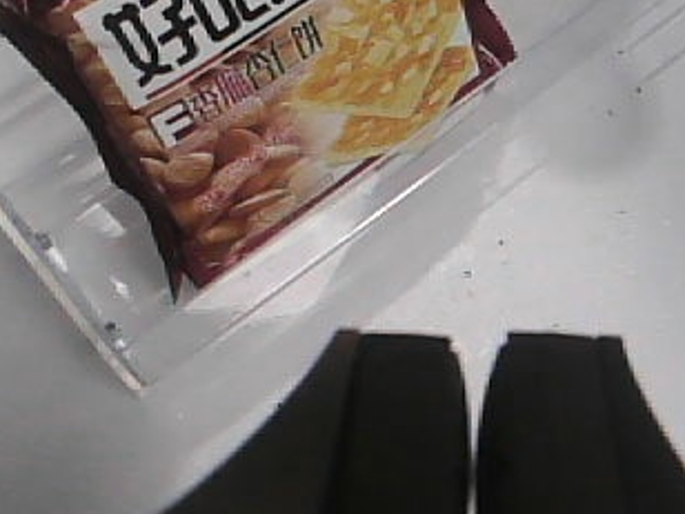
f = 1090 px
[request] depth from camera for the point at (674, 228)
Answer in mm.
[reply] 381 millimetres
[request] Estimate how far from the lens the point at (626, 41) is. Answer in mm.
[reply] 421 millimetres
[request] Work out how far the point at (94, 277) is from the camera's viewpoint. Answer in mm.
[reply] 403 millimetres
